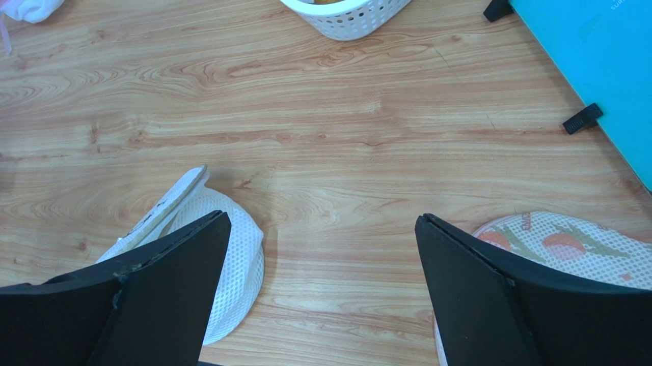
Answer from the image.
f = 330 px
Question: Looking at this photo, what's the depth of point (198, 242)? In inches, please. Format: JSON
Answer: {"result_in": 4.6}

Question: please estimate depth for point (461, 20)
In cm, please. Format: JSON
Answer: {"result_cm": 36.2}

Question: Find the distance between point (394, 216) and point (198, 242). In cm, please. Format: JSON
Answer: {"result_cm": 25.1}

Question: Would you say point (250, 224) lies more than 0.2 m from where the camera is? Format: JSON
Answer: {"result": true}

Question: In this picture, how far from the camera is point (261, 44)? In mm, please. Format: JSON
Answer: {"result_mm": 438}

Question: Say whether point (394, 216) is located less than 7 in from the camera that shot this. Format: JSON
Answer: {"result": false}

